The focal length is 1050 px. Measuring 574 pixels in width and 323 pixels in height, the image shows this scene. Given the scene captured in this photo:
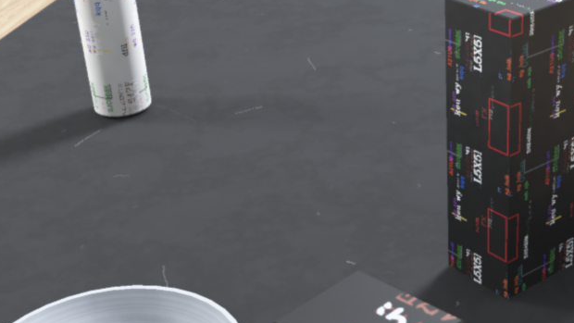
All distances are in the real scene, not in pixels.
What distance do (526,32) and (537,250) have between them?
15.5 centimetres

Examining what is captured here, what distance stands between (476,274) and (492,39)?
6.70 inches

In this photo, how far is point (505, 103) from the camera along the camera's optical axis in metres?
0.619

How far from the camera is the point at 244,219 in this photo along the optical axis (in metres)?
0.801

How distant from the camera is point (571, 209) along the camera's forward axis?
0.686 metres

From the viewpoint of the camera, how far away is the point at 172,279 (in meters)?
0.736

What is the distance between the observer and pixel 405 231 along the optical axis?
76.6 centimetres

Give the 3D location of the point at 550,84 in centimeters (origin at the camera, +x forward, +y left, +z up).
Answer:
(63.0, -15.9, 4.6)

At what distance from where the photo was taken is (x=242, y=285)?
0.721 metres

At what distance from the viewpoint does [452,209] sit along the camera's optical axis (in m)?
0.696

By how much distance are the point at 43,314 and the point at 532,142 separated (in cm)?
31.8

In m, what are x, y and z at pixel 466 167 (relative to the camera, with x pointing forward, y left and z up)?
(0.669, -0.114, -0.004)

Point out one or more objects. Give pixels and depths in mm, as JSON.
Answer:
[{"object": "can", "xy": [111, 41], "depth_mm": 950}]

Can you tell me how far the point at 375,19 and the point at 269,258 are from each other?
49.5 cm

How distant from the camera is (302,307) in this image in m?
0.336
